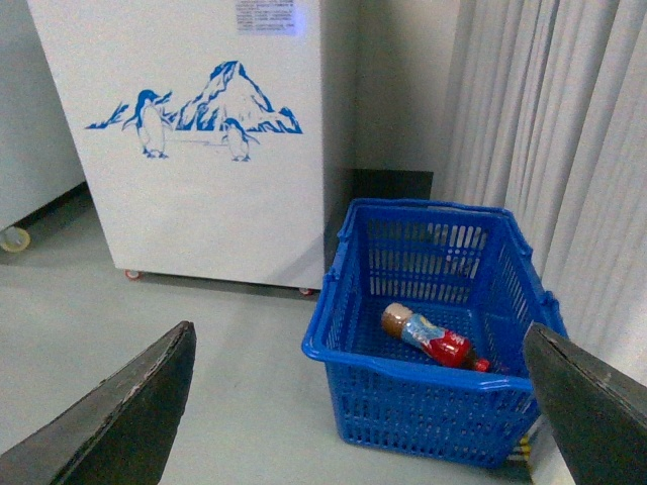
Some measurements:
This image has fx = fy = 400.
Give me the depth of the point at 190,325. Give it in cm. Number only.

9.9

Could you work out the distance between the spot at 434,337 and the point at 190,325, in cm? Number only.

68.1

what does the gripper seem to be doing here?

It seems to be picking up or placing a bottle-like item in a basket, though it isn't holding anything yet.

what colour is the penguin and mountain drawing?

The drawing is blue.

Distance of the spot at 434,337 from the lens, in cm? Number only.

72.3

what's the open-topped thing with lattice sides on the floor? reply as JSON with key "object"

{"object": "plastic basket"}

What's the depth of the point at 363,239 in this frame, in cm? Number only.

82.4

